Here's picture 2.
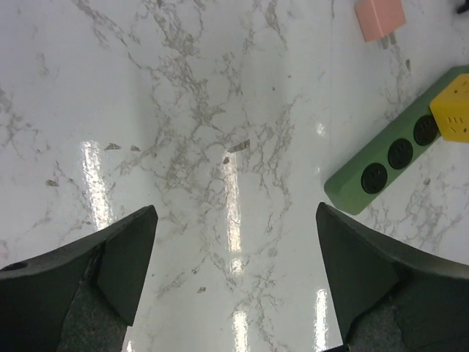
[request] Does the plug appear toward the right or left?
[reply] Right
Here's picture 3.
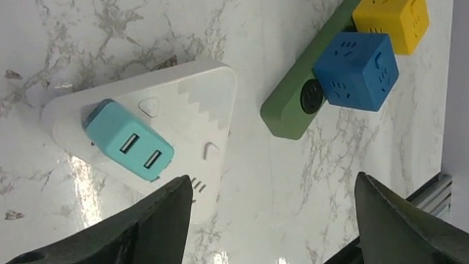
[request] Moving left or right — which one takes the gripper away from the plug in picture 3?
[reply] Right
